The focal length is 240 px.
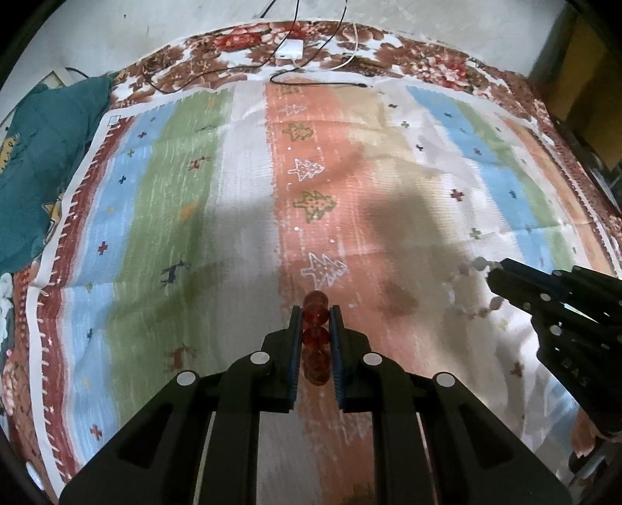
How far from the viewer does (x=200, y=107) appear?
0.335 meters

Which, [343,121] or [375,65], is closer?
[343,121]

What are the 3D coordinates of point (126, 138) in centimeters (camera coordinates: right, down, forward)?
(-35.4, -22.2, 30.2)

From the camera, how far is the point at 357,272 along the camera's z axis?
8.71 inches

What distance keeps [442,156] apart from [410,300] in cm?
24.5

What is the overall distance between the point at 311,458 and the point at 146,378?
0.160 m

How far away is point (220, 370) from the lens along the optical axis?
0.563ft

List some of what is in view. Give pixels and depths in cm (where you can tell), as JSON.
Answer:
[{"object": "striped cloth", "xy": [194, 194], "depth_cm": 24.7}, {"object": "white charger", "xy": [289, 49]}, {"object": "floral bedsheet", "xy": [439, 65]}, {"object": "teal pillow", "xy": [42, 163]}, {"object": "red beaded bracelet", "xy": [316, 338]}]

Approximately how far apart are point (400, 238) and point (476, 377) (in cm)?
16.9

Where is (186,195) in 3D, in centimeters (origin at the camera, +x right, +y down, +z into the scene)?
(-15.2, -7.2, 24.6)

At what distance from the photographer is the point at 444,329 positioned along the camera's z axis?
0.199 m

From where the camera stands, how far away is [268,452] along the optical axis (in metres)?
0.141

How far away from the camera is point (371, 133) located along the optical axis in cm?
32.2

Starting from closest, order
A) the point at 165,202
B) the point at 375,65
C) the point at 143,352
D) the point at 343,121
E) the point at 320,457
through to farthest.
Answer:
the point at 320,457
the point at 143,352
the point at 165,202
the point at 343,121
the point at 375,65

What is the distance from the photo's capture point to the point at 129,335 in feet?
0.555

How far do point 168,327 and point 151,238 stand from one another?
0.106 metres

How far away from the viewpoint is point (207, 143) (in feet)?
0.946

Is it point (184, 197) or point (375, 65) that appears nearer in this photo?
point (184, 197)
